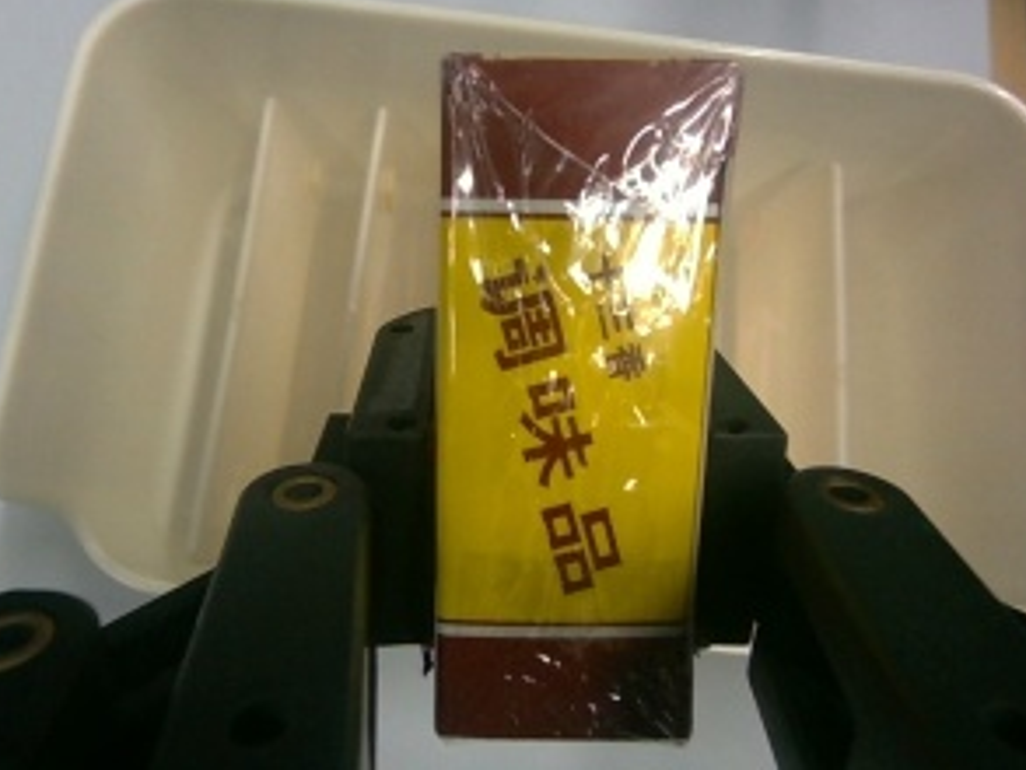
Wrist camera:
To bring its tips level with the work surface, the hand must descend 0.14 m.
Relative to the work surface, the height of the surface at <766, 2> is 0.00 m.
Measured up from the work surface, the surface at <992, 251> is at 0.08 m.
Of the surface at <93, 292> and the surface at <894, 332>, the surface at <93, 292> is higher.
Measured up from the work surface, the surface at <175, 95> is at 0.07 m.
